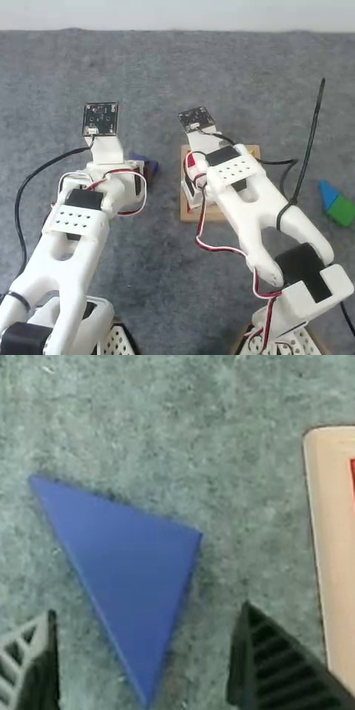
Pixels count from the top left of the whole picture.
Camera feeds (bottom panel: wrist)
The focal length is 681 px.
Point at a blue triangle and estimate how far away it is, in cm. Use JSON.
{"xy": [120, 576], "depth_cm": 17.4}
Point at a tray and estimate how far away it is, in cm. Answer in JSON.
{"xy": [327, 527], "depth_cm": 19.0}
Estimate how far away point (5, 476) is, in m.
0.186
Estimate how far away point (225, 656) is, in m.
0.184
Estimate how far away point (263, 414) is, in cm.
20.2
